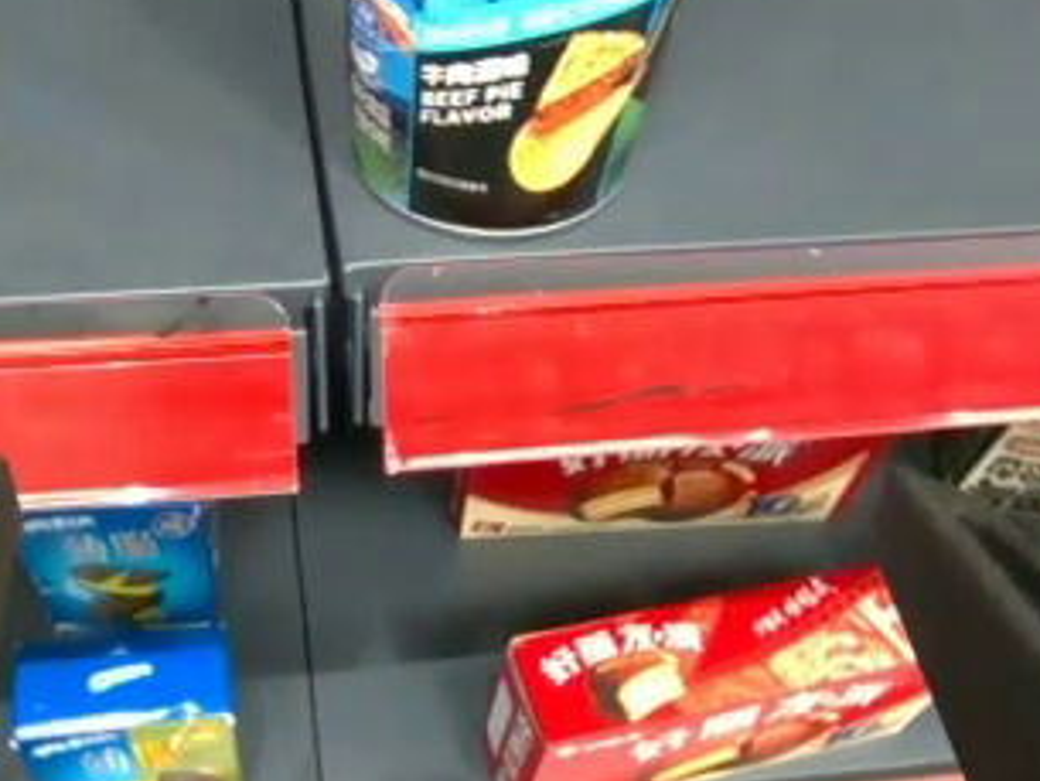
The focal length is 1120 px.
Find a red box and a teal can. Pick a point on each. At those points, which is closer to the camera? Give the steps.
Red box: pixel (704, 690), depth ≈ 52.4 cm
Teal can: pixel (520, 59), depth ≈ 21.4 cm
Depths: 21.4 < 52.4
Closer to the camera: teal can
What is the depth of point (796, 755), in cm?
60.2
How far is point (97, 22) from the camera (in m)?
0.290
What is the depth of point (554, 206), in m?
0.243
